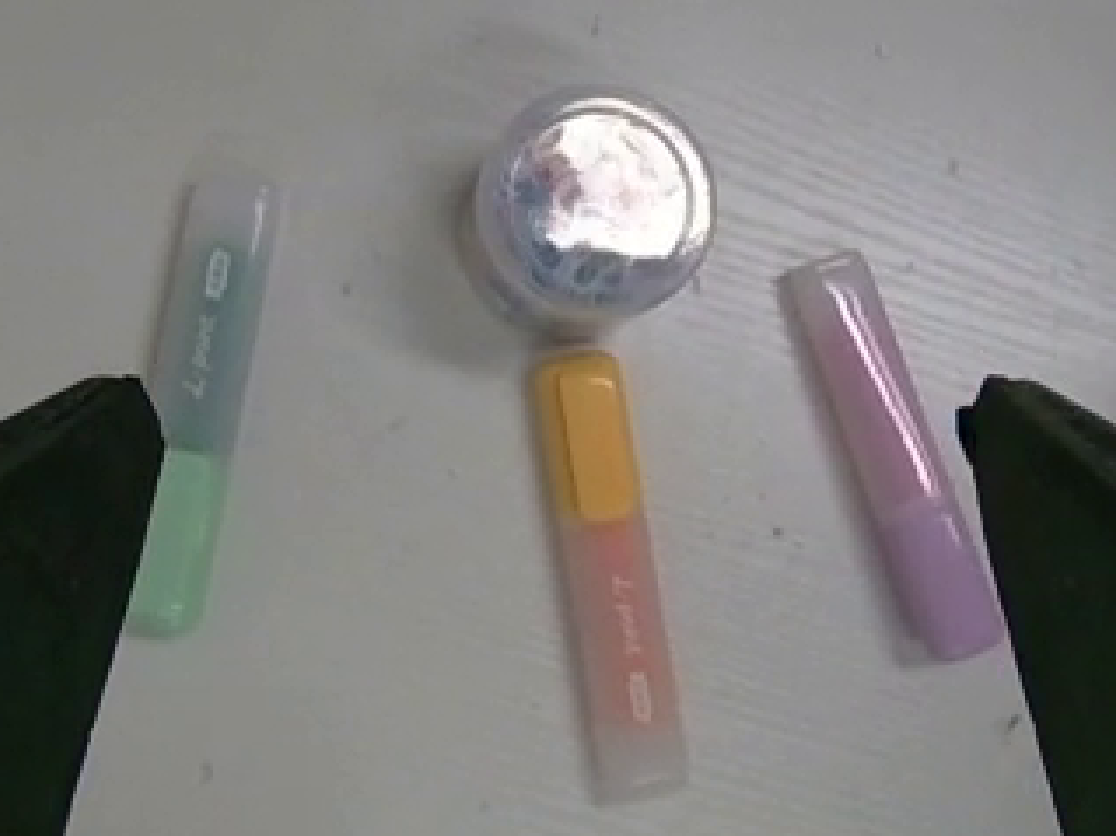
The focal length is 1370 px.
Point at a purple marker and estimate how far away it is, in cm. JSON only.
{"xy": [935, 568], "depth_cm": 37.7}
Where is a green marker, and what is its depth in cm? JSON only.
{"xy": [204, 344], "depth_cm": 35.0}
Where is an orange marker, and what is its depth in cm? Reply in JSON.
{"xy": [585, 431], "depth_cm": 36.3}
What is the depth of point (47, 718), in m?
0.122
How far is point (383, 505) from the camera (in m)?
0.363
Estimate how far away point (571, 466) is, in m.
0.361
